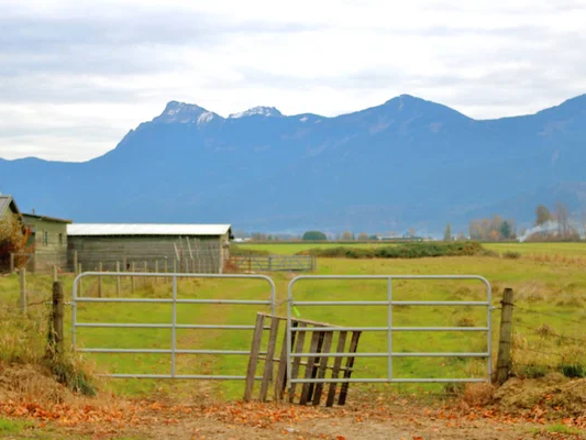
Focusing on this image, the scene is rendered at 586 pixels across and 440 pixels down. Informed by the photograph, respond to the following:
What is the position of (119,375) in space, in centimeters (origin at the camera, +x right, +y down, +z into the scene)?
(-261, 234, 1301)

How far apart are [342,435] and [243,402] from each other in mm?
2887

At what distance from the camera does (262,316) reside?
1281 centimetres

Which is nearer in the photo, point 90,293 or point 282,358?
point 282,358

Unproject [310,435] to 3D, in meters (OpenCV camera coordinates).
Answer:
(0.20, 2.48, 10.02)

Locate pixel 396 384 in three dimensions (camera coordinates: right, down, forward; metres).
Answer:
(1.80, 2.86, 15.14)

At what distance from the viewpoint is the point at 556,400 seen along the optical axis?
11.7 meters

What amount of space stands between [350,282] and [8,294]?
22935 mm

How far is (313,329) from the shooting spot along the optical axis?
12.6m

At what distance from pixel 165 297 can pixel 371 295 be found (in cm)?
1088

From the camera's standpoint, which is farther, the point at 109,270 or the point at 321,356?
the point at 109,270

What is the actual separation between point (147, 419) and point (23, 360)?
2.51m

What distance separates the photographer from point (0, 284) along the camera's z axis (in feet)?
110

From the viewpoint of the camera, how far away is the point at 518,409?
1193cm

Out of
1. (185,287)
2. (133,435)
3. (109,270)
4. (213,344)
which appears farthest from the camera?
(109,270)

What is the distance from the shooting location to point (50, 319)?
42.5 ft

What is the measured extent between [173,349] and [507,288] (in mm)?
5220

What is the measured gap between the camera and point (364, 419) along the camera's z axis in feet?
37.3

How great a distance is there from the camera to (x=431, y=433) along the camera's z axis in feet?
33.6

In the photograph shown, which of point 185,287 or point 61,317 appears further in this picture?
point 185,287

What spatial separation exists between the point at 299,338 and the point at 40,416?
408 centimetres

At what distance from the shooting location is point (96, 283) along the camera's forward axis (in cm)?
3289

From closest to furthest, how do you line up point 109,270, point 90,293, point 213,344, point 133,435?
point 133,435, point 213,344, point 90,293, point 109,270
